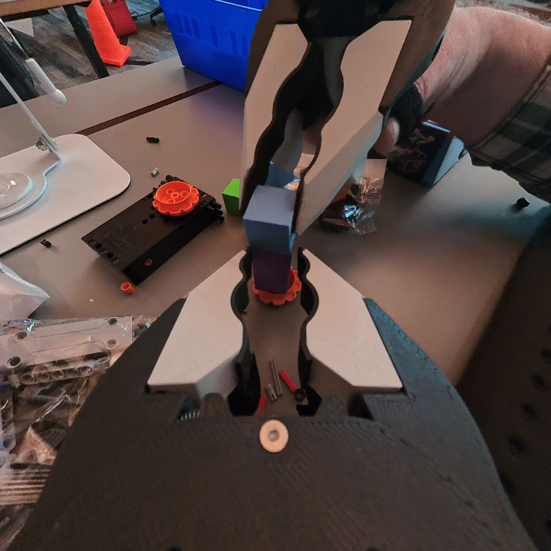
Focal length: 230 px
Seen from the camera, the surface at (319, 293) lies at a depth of 0.096 meters.
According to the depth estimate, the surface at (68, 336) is 0.151 meters from the camera.
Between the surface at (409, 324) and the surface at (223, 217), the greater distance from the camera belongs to the surface at (223, 217).
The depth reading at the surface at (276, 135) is 0.127 meters.
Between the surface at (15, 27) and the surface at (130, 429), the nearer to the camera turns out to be the surface at (130, 429).
